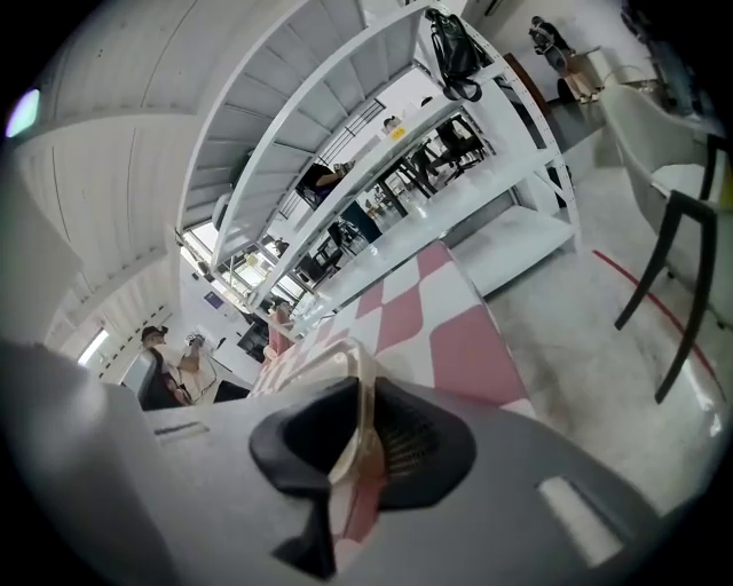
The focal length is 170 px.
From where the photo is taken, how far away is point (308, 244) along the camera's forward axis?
1.027 m

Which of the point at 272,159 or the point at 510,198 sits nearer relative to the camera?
the point at 272,159

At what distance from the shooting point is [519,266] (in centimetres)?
80.0

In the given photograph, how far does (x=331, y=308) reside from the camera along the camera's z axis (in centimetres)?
112.0

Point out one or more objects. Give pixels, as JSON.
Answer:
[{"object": "container", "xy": [347, 370]}]

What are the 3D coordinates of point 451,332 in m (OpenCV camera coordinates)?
(0.077, 0.039, 0.147)

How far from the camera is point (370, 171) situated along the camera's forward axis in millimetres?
678

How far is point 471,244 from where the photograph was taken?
4.069ft

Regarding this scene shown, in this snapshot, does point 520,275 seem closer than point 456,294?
No

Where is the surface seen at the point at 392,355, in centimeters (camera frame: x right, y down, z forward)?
(2.7, 7.3, 18.5)

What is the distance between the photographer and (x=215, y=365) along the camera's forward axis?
2667 millimetres

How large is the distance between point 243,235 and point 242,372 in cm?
316.3

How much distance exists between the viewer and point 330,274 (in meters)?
2.179

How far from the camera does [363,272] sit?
107.3 centimetres

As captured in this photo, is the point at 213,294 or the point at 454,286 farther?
the point at 213,294

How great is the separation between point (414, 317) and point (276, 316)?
169.5 cm

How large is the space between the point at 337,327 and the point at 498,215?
1604 mm

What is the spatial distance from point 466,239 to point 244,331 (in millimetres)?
4530
